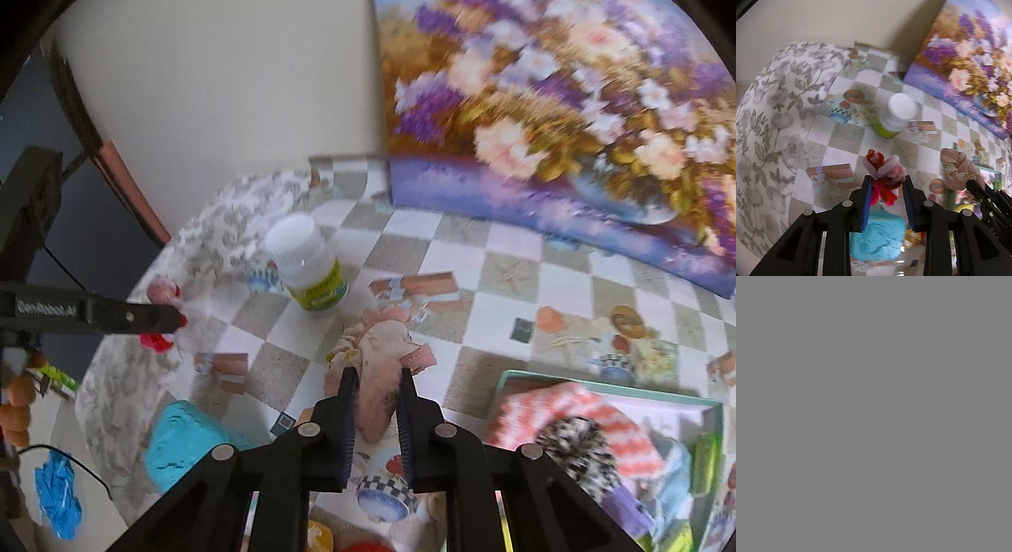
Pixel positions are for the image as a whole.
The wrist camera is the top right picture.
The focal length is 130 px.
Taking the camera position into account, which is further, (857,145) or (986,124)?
(986,124)

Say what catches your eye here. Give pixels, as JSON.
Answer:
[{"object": "leaf-patterned cloth", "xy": [759, 127]}]

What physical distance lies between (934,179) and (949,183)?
0.112 meters

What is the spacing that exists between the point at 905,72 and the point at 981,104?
291 millimetres

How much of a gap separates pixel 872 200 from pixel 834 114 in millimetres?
217

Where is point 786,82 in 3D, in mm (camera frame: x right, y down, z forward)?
(-248, -156, 280)

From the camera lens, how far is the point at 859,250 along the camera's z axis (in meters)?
0.128

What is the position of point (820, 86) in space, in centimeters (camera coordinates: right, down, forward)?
(-13.9, -13.1, 29.5)

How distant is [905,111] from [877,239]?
0.194 metres

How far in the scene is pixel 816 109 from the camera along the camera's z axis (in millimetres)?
274

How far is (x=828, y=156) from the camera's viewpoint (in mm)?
248

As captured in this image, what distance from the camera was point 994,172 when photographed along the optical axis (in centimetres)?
31.4

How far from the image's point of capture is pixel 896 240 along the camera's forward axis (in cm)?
14.2

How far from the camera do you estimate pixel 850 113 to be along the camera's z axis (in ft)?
0.944

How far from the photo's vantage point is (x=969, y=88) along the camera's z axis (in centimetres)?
30.1

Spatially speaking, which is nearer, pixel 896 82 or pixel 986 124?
pixel 896 82

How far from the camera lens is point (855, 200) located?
8.0 centimetres

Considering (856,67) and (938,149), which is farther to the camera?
(856,67)
